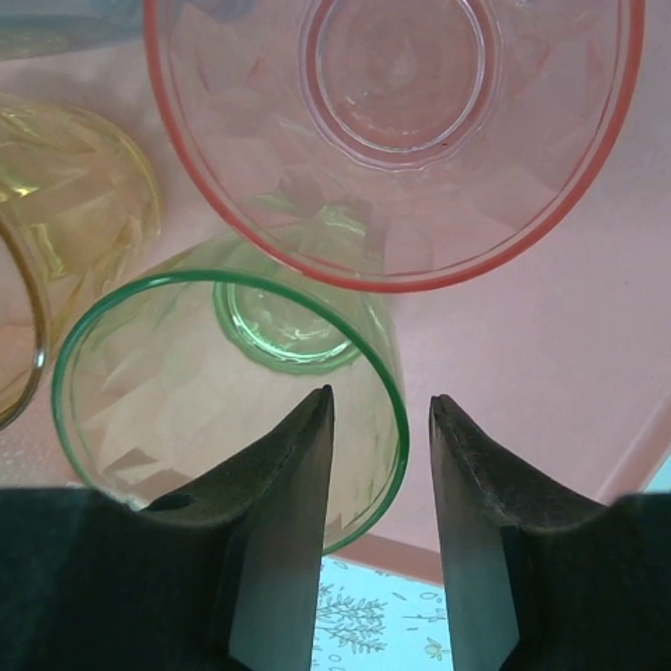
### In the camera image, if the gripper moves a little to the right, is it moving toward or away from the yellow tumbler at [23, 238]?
away from

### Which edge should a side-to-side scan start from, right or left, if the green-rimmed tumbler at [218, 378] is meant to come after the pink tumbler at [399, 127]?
right

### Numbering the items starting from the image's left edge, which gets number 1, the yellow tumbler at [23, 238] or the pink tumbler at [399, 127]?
the yellow tumbler

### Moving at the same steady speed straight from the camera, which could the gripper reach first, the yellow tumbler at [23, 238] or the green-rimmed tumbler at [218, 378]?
the yellow tumbler

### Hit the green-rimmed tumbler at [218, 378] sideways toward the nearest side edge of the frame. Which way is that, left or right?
left

